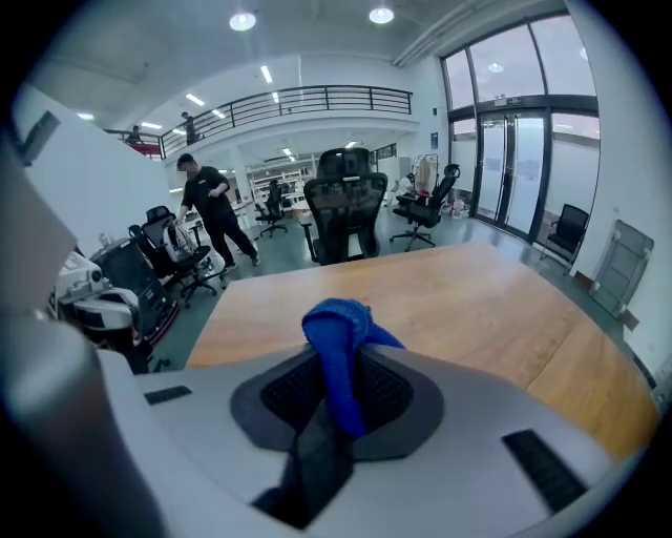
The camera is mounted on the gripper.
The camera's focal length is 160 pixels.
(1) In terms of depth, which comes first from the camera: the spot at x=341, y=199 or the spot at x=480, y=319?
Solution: the spot at x=480, y=319
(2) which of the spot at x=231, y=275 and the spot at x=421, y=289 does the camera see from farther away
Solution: the spot at x=231, y=275
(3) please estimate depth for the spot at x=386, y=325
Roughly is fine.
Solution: 11 inches
